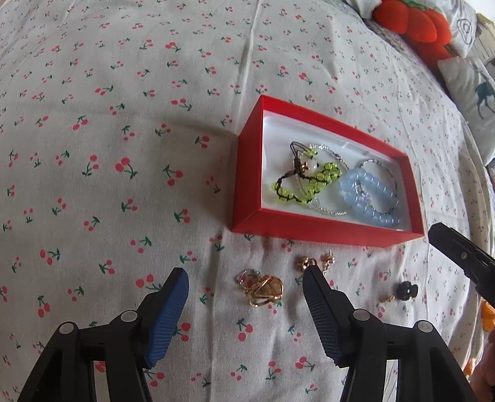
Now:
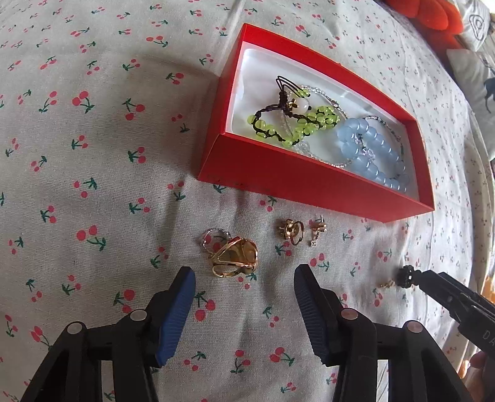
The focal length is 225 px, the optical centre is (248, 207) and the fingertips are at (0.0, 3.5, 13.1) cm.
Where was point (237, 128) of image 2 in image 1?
[264, 194]
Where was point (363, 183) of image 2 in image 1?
[362, 227]
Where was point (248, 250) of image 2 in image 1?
[274, 283]
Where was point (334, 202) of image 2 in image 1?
[340, 239]
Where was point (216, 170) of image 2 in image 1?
[248, 227]
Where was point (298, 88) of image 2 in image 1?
[308, 149]
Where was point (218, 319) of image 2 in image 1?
[255, 338]
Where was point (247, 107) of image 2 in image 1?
[269, 172]
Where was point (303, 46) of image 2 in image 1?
[310, 109]
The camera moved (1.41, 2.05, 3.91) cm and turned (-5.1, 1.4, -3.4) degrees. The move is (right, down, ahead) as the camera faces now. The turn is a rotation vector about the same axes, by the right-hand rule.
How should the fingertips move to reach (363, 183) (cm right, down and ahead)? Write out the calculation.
Match in image 1: (362, 227)
Lens distortion: too large to triangulate
Depth ≈ 11.8 cm
Right of the camera ≈ 6.7 cm
Down from the camera ≈ -1.4 cm
From the fingertips = (right, down, depth) - fingertips = (6.7, -1.4, 11.8) - (0.0, 3.5, 13.1) = (6.7, -4.9, -1.3) cm
Between the fingers? no
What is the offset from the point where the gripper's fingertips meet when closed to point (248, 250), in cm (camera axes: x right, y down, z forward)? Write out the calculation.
Match in image 1: (274, 283)
Lens distortion: too large to triangulate
Depth ≈ 13.5 cm
Right of the camera = (x - centre x) · depth / focal length = (248 - 248) · 13.5 / 225 = 0.0 cm
Down from the camera = (y - centre y) · depth / focal length = (250 - 207) · 13.5 / 225 = 2.6 cm
From the fingertips = (right, down, depth) - fingertips = (0.0, 2.6, 13.5) - (0.0, 3.5, 13.1) = (0.0, -0.9, 0.4) cm
Between the fingers? maybe
